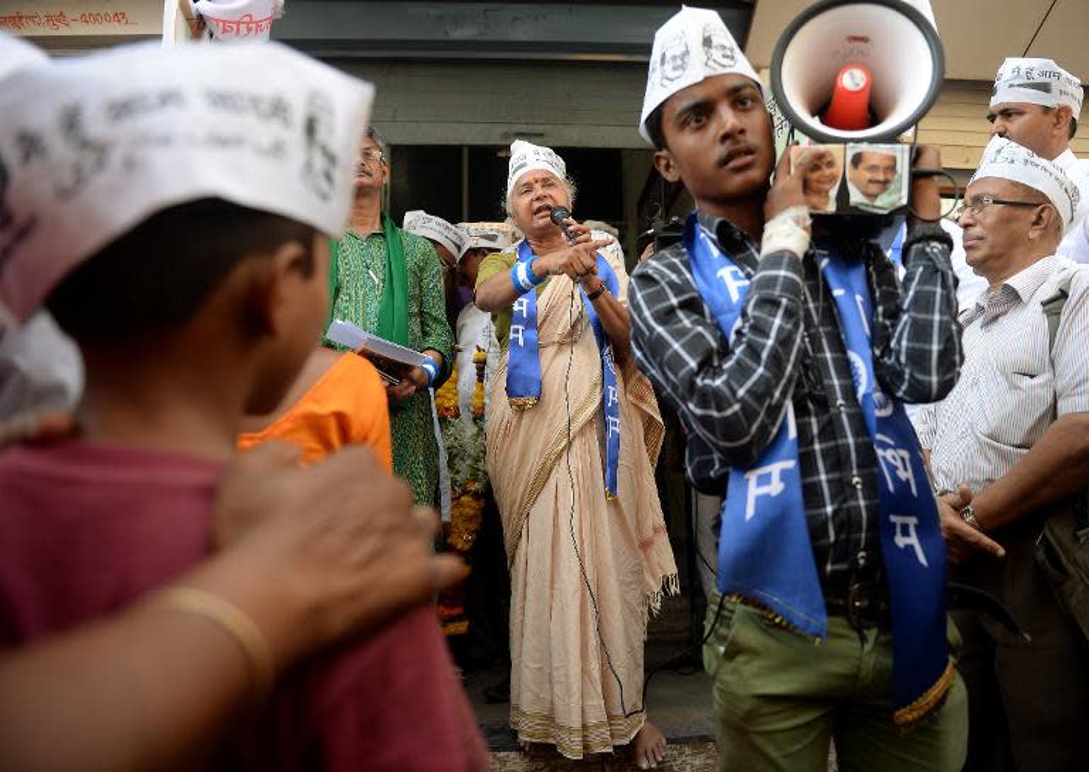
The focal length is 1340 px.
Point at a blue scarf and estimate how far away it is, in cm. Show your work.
Position in the image: (779, 498)
Edges: (694, 213), (915, 720)
Apparent span = sqrt((915 - 694)**2 + (720 - 213)**2) = 553 px
Physical span ~ 72.7 cm
Depth = focal length * physical span / apparent span = 1340 * 72.7 / 553 = 176.2 cm
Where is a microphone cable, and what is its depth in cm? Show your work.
Position in the image: (583, 565)
Edges: (557, 207), (643, 710)
Apparent span = sqrt((643 - 557)**2 + (710 - 207)**2) = 510 px
Physical span ~ 110.4 cm
Depth = focal length * physical span / apparent span = 1340 * 110.4 / 510 = 290.1 cm
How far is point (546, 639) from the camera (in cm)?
282.9
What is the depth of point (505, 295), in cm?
297.4
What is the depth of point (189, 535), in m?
1.258
